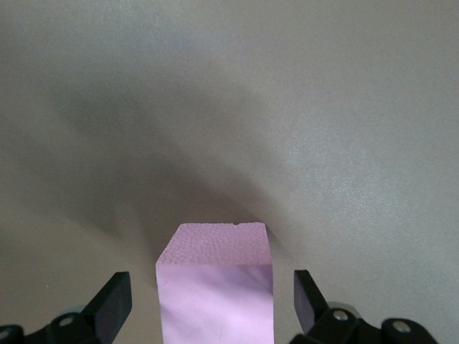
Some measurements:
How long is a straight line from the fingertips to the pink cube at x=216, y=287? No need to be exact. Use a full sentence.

Distance from the claw tips to the pink cube at x=216, y=287 is estimated at 0.03 m.

